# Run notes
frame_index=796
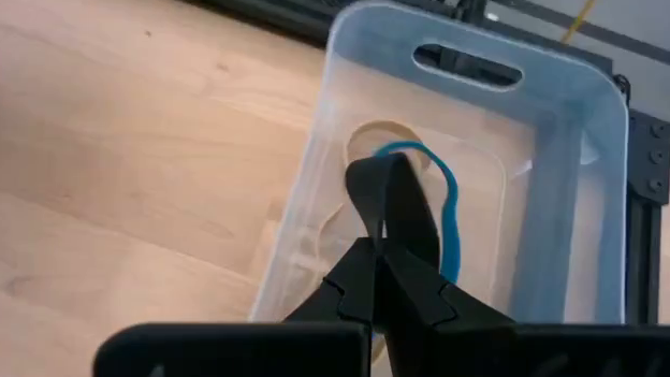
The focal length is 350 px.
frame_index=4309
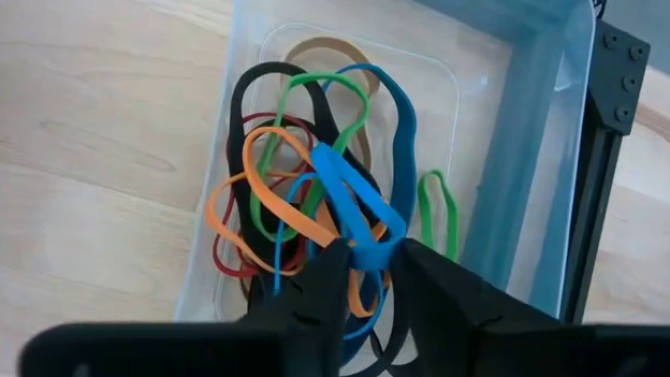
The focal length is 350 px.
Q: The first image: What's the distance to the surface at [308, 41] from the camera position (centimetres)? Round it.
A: The surface at [308, 41] lies at roughly 24 cm from the camera.
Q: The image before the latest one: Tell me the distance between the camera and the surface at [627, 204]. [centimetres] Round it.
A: The surface at [627, 204] lies at roughly 21 cm from the camera.
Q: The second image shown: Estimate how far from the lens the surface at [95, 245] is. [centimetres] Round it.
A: The surface at [95, 245] appears at a camera distance of 17 cm.
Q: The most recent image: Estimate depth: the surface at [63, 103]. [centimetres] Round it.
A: The camera is separated from the surface at [63, 103] by 17 cm.
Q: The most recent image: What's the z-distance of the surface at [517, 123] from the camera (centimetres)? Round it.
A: From the look of it, the surface at [517, 123] is 20 cm from the camera.
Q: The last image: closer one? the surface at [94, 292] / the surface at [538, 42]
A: Checking the surface at [94, 292] against the surface at [538, 42], the one with less depth is the surface at [94, 292].
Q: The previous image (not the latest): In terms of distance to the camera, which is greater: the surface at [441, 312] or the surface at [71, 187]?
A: Comparing the surface at [441, 312] with the surface at [71, 187], the object at greater depth is the surface at [71, 187].
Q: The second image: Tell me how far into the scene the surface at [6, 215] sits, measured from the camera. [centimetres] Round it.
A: Along the camera's viewing axis, the surface at [6, 215] is 16 cm out.
